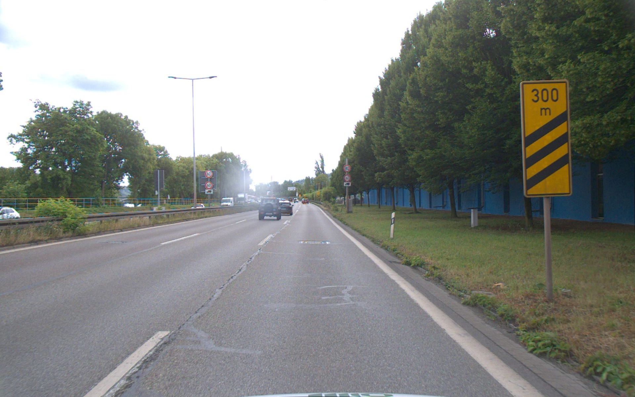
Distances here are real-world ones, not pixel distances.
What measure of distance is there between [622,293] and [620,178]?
2080 cm

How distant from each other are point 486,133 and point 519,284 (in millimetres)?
12845

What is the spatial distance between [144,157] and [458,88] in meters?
62.0

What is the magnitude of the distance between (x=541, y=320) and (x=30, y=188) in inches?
2776

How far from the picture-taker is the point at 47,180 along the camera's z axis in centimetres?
6490

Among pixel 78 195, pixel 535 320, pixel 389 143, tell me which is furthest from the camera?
pixel 78 195

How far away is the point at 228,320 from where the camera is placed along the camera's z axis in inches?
269

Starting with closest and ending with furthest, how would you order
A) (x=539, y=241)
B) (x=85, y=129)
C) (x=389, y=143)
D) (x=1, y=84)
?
1. (x=539, y=241)
2. (x=389, y=143)
3. (x=1, y=84)
4. (x=85, y=129)

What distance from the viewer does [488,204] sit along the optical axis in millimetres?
45621

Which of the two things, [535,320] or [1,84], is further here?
[1,84]

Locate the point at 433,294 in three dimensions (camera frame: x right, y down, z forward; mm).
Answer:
(1898, 1610, 9125)

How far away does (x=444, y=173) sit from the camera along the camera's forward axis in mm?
23465

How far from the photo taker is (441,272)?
35.8ft

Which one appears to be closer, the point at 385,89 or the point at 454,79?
the point at 454,79

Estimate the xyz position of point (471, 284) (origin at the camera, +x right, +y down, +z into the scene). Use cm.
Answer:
(265, 151, 953)

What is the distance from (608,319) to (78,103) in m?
69.4

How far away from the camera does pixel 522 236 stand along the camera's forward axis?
66.0 feet

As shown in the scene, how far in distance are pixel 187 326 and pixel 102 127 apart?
74.8 metres

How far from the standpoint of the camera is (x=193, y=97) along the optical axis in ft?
149

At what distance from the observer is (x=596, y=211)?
28874 mm

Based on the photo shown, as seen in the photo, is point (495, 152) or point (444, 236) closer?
point (444, 236)

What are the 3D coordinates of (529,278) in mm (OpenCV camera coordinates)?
(3612, 1377, 9326)

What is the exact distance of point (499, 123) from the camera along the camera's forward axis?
2415 cm
